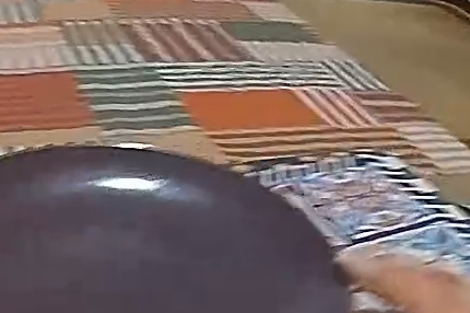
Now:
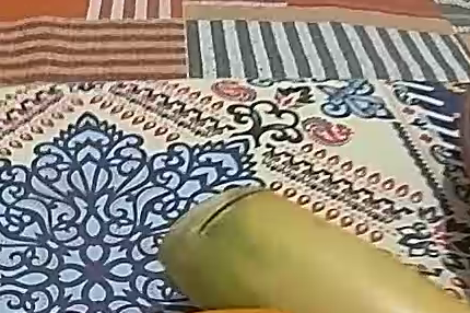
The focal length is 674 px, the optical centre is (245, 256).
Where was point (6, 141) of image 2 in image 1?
out of view
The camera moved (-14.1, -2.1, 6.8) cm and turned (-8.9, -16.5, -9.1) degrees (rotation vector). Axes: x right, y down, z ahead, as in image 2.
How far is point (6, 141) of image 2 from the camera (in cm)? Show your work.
In image 1: out of view, so can't triangulate
Estimated depth ≈ 22.4 cm
